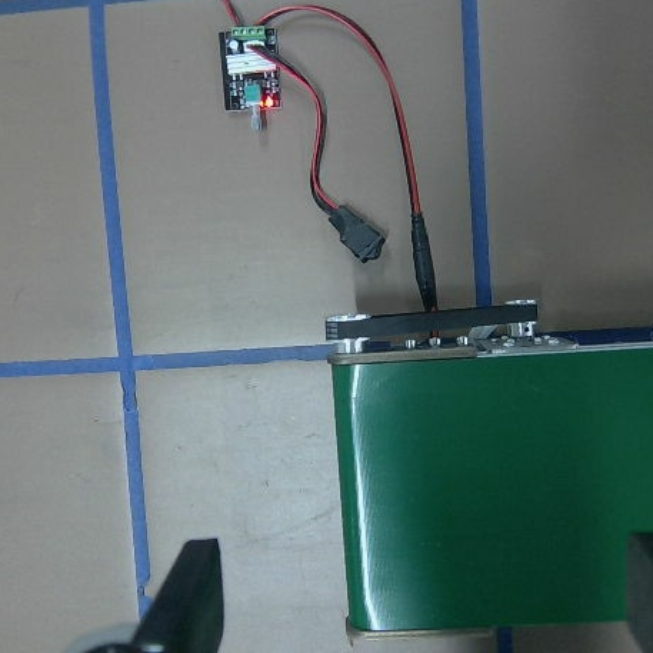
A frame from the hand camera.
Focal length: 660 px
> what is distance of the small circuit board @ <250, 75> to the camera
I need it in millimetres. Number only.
417
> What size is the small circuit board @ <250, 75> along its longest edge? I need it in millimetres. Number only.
51
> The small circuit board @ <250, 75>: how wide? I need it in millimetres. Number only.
35
